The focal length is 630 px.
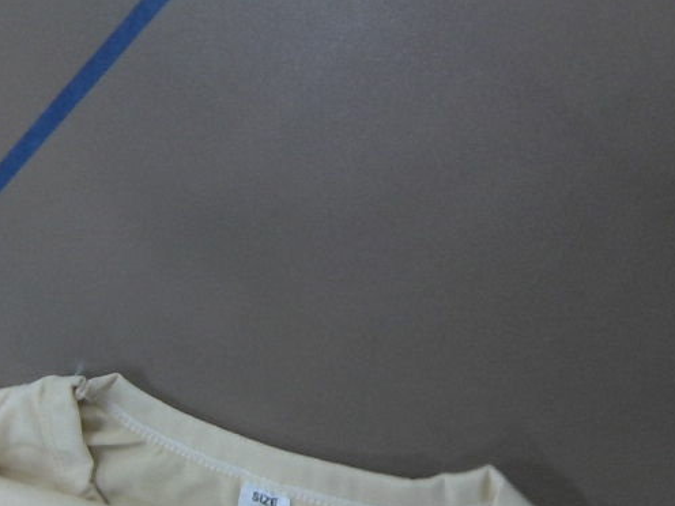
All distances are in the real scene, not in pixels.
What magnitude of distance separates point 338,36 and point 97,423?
181mm

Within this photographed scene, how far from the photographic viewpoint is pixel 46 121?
27.4cm

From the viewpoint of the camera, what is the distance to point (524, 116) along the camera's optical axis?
0.217 metres

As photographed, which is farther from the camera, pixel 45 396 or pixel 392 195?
pixel 45 396

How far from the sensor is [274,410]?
236 mm

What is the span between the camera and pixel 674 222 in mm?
201

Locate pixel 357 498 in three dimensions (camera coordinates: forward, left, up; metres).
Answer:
(0.225, -0.007, -0.089)

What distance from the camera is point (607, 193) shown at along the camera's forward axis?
208mm

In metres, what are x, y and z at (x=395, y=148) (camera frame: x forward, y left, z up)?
(0.230, -0.021, 0.038)

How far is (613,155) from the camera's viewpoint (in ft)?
0.683

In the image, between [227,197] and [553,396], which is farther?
[227,197]

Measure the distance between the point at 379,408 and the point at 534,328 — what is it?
0.202 feet

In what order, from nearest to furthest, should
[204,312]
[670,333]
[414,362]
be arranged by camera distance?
[670,333] < [414,362] < [204,312]

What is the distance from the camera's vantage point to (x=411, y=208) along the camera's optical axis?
0.227 metres

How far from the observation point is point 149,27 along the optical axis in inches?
10.40

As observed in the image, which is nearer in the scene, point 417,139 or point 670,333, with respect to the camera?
point 670,333

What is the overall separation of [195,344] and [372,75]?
4.86 inches

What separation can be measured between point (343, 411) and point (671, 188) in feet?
0.442

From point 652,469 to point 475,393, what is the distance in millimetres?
60

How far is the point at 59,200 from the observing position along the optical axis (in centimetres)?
27.0

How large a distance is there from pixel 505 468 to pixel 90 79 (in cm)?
22.6

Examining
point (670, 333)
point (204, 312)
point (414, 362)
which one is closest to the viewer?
point (670, 333)

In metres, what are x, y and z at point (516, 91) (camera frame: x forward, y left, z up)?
(0.219, -0.062, 0.056)
